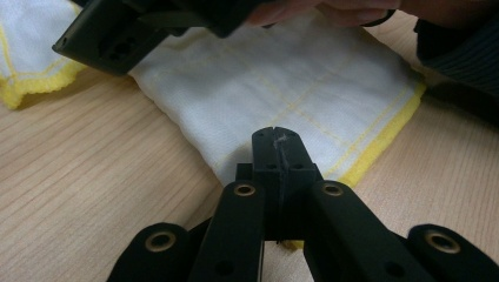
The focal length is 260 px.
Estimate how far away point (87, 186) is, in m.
0.104
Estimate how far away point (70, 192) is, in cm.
10.2
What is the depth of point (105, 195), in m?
0.103
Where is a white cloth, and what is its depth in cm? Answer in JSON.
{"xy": [304, 76], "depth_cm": 15.1}
